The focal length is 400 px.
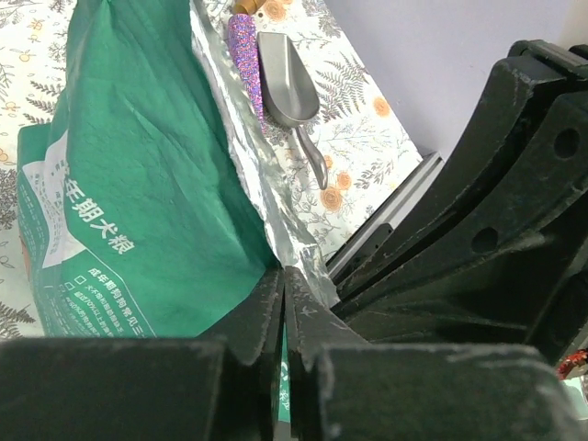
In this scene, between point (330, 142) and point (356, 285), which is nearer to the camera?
point (356, 285)

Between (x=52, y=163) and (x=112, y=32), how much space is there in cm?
7.2

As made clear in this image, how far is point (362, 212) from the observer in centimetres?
62.0

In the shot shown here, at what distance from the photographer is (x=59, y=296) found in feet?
0.560

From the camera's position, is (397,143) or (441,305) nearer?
(441,305)

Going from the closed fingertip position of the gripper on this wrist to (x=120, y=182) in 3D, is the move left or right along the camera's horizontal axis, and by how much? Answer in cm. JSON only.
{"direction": "left", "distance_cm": 6.1}

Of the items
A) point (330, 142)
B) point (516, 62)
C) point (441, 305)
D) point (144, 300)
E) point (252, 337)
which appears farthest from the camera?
point (330, 142)

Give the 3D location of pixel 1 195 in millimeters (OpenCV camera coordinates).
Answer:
(-281, -24, 372)

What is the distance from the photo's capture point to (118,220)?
6.04 inches

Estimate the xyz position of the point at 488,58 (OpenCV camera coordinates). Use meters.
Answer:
(0.300, -0.250, 0.610)

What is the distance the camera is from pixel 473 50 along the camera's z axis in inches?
24.25

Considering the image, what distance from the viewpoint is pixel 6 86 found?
0.394 meters

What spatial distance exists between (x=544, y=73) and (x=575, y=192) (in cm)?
3.6

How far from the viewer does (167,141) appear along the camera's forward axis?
5.50 inches

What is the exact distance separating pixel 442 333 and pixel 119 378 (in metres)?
0.144

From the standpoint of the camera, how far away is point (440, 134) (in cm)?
73.4

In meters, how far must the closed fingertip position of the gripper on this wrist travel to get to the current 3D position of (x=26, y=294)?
0.335

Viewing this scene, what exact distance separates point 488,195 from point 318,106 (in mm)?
468

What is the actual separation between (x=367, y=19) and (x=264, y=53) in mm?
247

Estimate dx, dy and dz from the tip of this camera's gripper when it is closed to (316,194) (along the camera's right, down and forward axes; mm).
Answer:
(37, -59, 431)

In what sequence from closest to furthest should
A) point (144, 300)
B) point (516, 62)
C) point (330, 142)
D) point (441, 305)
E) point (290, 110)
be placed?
1. point (516, 62)
2. point (441, 305)
3. point (144, 300)
4. point (290, 110)
5. point (330, 142)

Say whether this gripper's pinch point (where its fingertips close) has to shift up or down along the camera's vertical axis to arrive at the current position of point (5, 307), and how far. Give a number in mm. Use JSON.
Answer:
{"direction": "down", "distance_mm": 60}

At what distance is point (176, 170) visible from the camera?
143mm

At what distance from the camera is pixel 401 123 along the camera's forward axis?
76.4 cm

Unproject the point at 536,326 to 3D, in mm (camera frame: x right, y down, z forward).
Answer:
(80, 35, 131)

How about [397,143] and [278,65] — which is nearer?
[278,65]

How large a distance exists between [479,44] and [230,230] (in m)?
0.619
